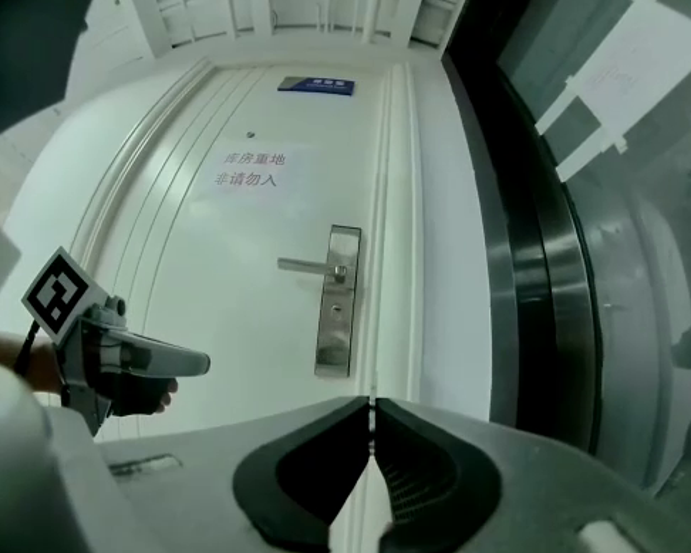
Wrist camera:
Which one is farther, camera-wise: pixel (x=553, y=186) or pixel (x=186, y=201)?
pixel (x=186, y=201)
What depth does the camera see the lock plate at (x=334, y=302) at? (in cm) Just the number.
44.5
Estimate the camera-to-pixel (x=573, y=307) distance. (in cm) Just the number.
29.7
